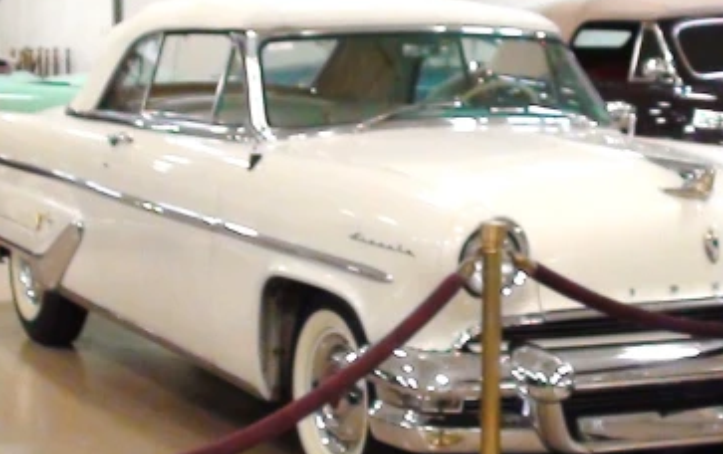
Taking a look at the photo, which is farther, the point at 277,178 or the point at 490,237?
the point at 277,178

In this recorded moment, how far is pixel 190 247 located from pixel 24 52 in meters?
15.3

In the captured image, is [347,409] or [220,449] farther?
[347,409]

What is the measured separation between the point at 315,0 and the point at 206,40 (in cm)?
44

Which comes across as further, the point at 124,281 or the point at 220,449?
the point at 124,281

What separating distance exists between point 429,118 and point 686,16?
2.99 m

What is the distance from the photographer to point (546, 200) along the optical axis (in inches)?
176

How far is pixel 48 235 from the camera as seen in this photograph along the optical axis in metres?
6.37

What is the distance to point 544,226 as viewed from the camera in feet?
14.3

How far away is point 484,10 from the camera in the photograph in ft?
19.6

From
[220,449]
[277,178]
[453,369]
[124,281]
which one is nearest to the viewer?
[220,449]

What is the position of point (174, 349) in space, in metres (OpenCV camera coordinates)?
(-0.65, 0.42, 5.60)

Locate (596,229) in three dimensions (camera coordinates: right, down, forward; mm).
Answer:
(652, 9, 4386)

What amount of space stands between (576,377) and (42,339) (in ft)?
11.8

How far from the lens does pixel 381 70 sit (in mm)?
5634

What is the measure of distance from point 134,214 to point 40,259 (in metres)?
0.88

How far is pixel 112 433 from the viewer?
5737 mm

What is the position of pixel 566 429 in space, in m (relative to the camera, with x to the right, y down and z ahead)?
(0.54, 0.53, 4.19)

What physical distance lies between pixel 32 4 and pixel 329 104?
15.5 m

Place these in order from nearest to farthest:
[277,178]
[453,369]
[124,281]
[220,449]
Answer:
[220,449]
[453,369]
[277,178]
[124,281]

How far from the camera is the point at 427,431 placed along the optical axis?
417 cm

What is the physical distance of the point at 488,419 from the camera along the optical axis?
12.9 ft

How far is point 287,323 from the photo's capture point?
196 inches
